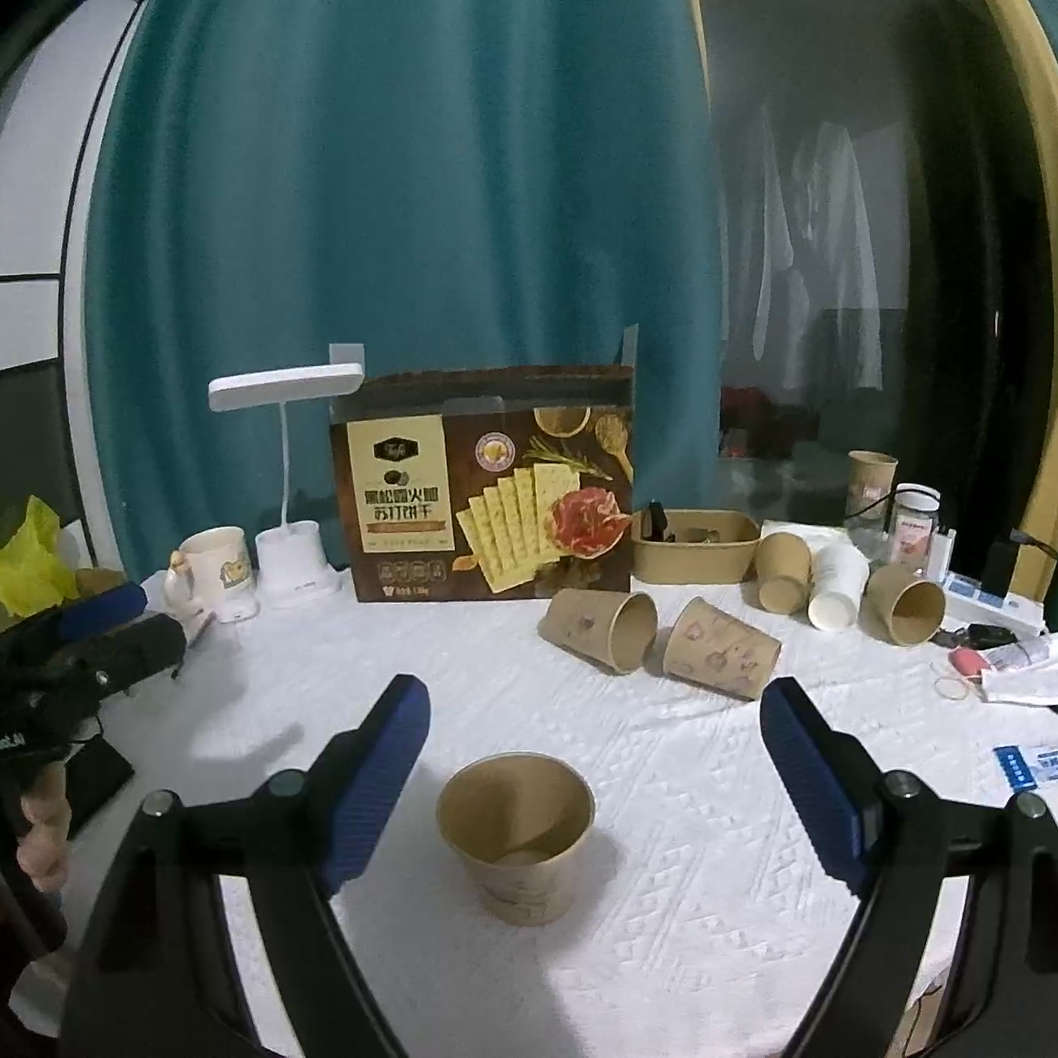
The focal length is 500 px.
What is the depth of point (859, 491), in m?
0.623
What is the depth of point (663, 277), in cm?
51.9
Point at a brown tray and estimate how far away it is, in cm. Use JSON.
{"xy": [686, 560], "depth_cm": 58.6}
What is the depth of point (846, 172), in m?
1.022
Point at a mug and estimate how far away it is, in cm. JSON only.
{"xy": [211, 574], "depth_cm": 48.6}
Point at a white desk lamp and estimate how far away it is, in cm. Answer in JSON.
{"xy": [292, 560], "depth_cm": 55.1}
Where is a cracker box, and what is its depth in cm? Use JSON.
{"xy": [473, 483], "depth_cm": 51.3}
